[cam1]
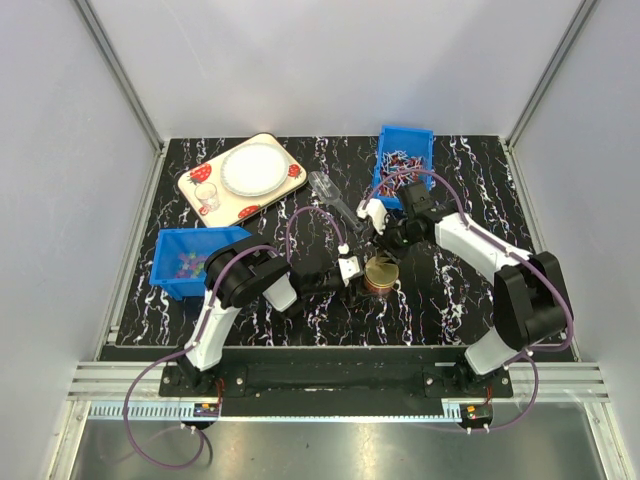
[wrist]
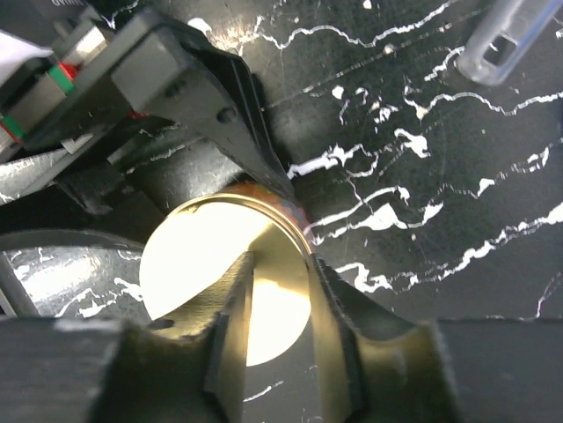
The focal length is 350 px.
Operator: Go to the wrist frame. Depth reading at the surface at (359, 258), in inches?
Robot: 8.7 in
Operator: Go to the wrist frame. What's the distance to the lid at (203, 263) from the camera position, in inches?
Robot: 6.1 in
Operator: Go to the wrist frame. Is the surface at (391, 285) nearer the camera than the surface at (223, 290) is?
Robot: no
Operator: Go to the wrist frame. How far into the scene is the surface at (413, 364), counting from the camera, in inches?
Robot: 1.5 in
